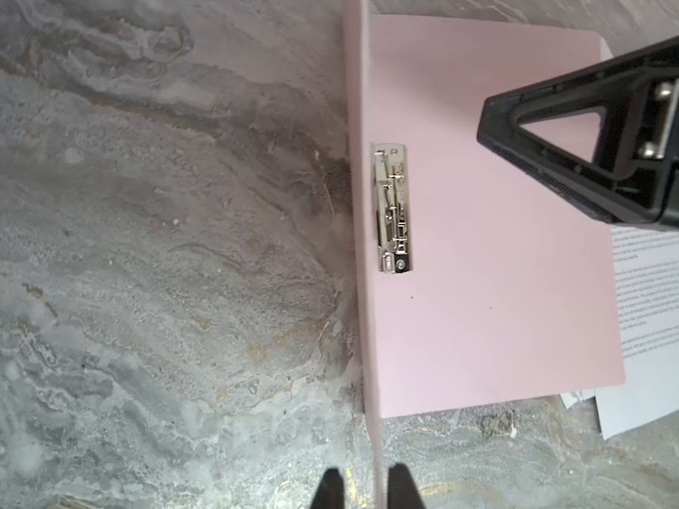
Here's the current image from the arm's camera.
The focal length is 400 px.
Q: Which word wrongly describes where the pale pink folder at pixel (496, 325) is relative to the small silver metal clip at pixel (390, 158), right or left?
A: left
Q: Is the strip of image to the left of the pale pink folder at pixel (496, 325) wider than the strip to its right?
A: yes
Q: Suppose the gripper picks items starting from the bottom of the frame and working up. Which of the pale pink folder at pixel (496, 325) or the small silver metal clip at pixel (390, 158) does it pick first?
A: the pale pink folder
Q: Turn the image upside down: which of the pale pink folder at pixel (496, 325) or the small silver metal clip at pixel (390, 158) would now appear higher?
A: the pale pink folder
